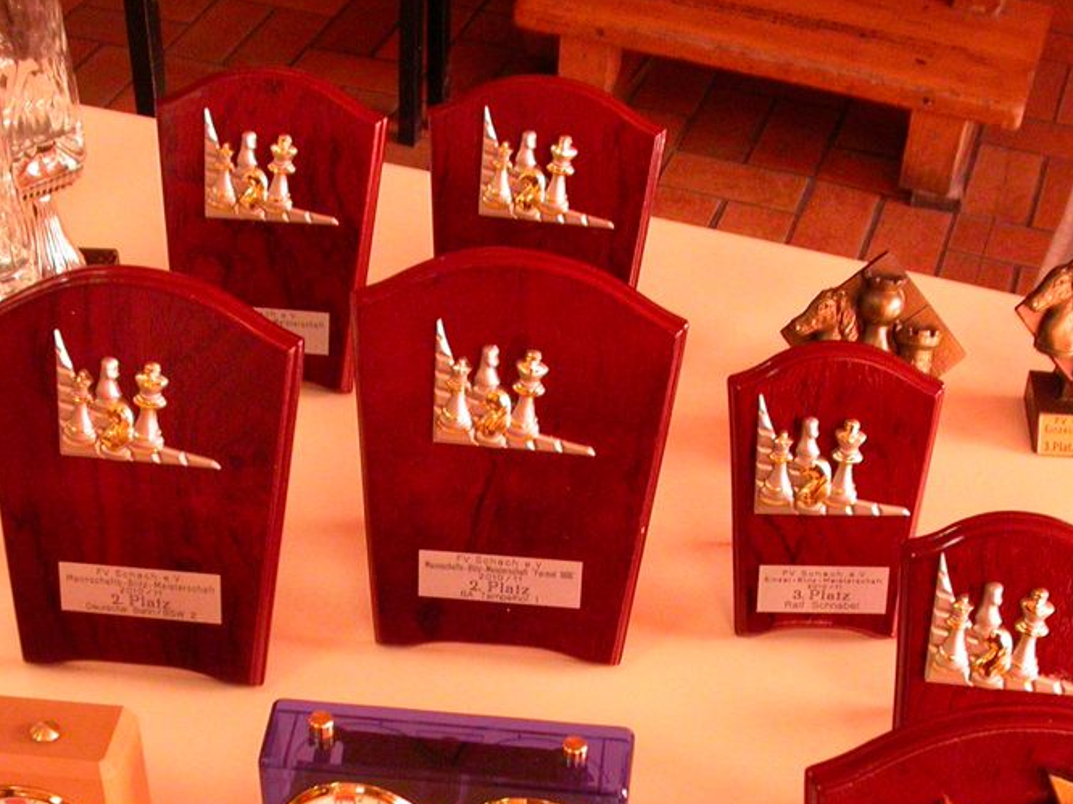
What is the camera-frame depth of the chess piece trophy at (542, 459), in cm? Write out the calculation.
Edges: (519, 250), (519, 647)
True span parallel to the image plane ≈ 23.5 cm
Span in pixels = 647 − 250 = 397 px
Focal length ≈ 1810 px
Distance from the camera = focal length × true span / span in pixels = 1810 × 23.5 / 397 = 107.1 cm
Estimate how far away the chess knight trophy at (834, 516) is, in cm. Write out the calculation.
Edges: (834, 342), (834, 628)
True span parallel to the image plane ≈ 17.5 cm
Span in pixels = 628 − 342 = 286 px
Distance from the camera = focal length × true span / span in pixels = 1810 × 17.5 / 286 = 110.8 cm
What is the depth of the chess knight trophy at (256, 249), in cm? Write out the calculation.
Edges: (305, 73), (305, 380)
True span parallel to the image plane ≈ 21.5 cm
Span in pixels = 380 − 73 = 307 px
Distance from the camera = focal length × true span / span in pixels = 1810 × 21.5 / 307 = 126.8 cm
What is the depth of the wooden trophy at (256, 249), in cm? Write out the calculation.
Edges: (305, 73), (305, 380)
True span parallel to the image plane ≈ 21.5 cm
Span in pixels = 380 − 73 = 307 px
Distance from the camera = focal length × true span / span in pixels = 1810 × 21.5 / 307 = 126.8 cm
